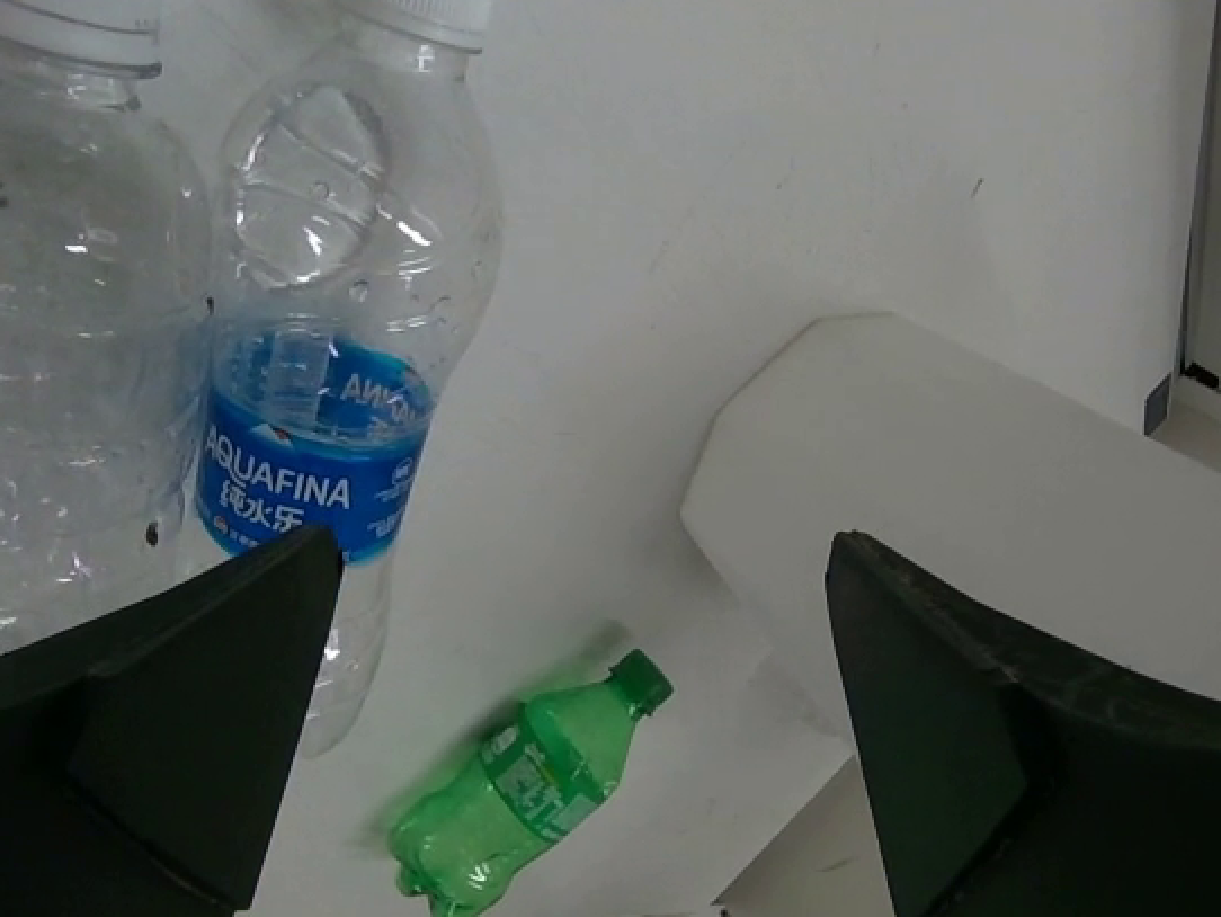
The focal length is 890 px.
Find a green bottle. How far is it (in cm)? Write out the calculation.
Position in the image: (544, 771)
Opposite edges: (412, 893), (654, 667)
Apparent size = sqrt((654 - 412)^2 + (893 - 667)^2) = 331 px
Real size ≈ 15.9 cm
Distance from the camera = focal length * real size / apparent size = 890 * 15.9 / 331 = 42.8 cm
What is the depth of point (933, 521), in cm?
31.9
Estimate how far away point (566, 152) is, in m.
0.28
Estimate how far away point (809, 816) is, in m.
0.97
